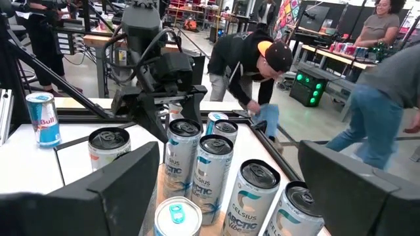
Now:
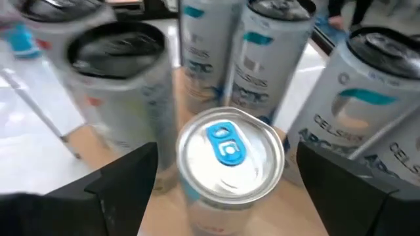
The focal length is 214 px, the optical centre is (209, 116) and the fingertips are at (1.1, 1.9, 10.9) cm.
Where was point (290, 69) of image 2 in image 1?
[222, 176]
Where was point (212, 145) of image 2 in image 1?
[170, 214]
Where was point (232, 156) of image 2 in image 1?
[179, 219]
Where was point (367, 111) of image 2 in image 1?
[251, 202]
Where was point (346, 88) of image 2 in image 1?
[240, 190]
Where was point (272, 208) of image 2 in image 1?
out of view
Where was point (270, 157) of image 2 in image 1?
[196, 220]
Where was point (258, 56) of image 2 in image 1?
[204, 169]
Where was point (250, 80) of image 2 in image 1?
[201, 181]
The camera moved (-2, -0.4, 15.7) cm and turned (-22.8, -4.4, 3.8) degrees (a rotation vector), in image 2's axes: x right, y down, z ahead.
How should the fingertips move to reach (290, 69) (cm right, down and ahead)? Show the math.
In image 1: (222, 176)
Lens distortion: small
Corrected for the turn = (222, 176) rotated by (22.8, 4.4, -3.8) degrees = (239, 88)
Parallax in x = 239 - 290 = -51 px
Pixels from centre = 239 - 209 = 30 px
Depth = (focal length × move right - pixels from centre × move ahead) / parallax = (214 × (-2) - 30 × 15.7) / (-51) = (-428 - 471) / (-51) = -899 / (-51) = 17.6 cm
Right of the camera = (x - centre x) × depth / focal length = (290 - 209) × 17.6 / 214 = 6.7 cm
Down from the camera = (y - centre y) × depth / focal length = (69 - 116) × 17.6 / 214 = -3.9 cm
From the fingertips = (right, down, depth) - fingertips = (6.7, -3.9, 17.6) - (1.1, 1.9, 10.9) = (5.6, -5.8, 6.7) cm
Between the fingers? no
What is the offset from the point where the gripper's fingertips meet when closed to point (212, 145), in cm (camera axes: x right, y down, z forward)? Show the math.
In image 1: (170, 214)
Lens distortion: small
Corrected for the turn = (170, 214) rotated by (22.8, 4.4, -3.8) degrees = (193, 124)
Parallax in y = 124 - 145 = -21 px
Pixels from centre = 124 - 116 = 8 px
Depth = (focal length × move down - pixels from centre × move ahead) / parallax = (214 × (-0.4) - 8 × 15.7) / (-21) = (-85.6 - 125.6) / (-21) = -211.2 / (-21) = 10.1 cm
Right of the camera = (x - centre x) × depth / focal length = (212 - 209) × 10.1 / 214 = 0.1 cm
Down from the camera = (y - centre y) × depth / focal length = (145 - 116) × 10.1 / 214 = 1.4 cm
From the fingertips = (right, down, depth) - fingertips = (0.1, 1.4, 10.1) - (1.1, 1.9, 10.9) = (-1.0, -0.5, -0.8) cm
Between the fingers? yes
